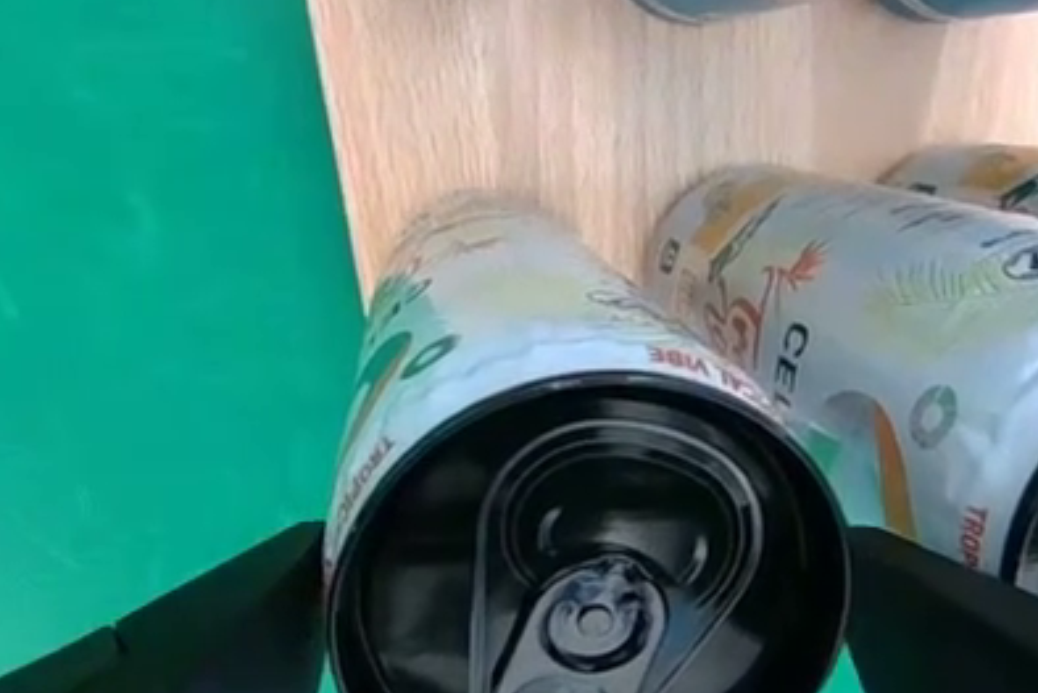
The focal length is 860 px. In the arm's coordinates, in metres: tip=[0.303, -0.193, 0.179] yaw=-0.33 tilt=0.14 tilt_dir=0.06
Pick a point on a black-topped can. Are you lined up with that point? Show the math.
Black-topped can: at (586, 533)
Going straight down, the gripper lands at: (591, 559)
Gap right in the picture ≈ -0.005 m
Gap up in the picture ≈ 0.011 m
Picture right, in the arm's axes = (cos(yaw), sin(yaw)) = (cos(-0.33), sin(-0.33)) = (0.946, -0.324)
Picture up, in the arm's axes = (-sin(yaw), cos(yaw)) = (0.324, 0.946)
Move = gap right × picture right + gap up × picture up = -0.005 × (0.946, -0.324) + 0.011 × (0.324, 0.946) = (-0.001, 0.012) m
Goal = tip + move = (0.303, -0.193) + (-0.001, 0.012) = (0.302, -0.181) m
Distance to move = √((-0.001)² + 0.012²) = 0.012 m
Lined up (within 0.02 m)? 0.012 < 0.02, so yes
